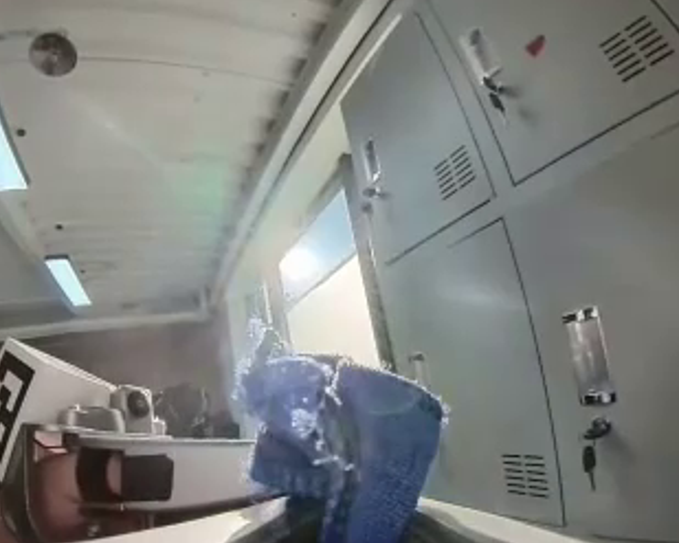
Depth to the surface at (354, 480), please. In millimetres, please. 72 millimetres
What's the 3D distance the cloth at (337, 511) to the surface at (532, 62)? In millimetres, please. 570 millimetres
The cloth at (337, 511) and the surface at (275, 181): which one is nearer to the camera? the cloth at (337, 511)
